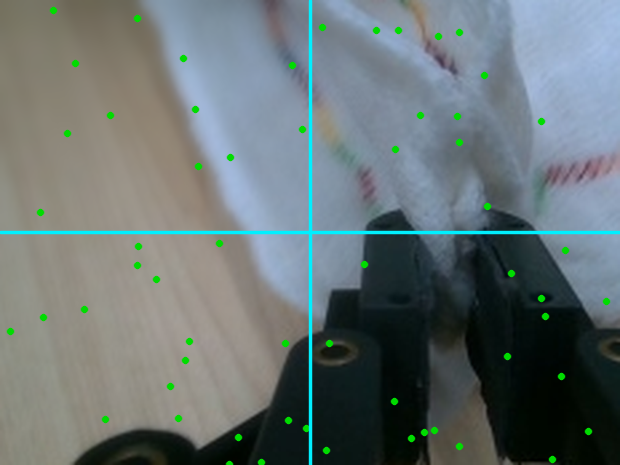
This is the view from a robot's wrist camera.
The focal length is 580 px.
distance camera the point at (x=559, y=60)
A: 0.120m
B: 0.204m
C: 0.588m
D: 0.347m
A
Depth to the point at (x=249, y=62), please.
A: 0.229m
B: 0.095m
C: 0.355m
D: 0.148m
D
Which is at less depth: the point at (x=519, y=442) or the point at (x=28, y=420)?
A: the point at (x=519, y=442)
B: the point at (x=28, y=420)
A
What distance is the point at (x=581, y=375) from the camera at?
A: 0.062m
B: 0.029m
A
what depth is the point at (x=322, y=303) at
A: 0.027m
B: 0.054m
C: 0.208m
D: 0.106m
D
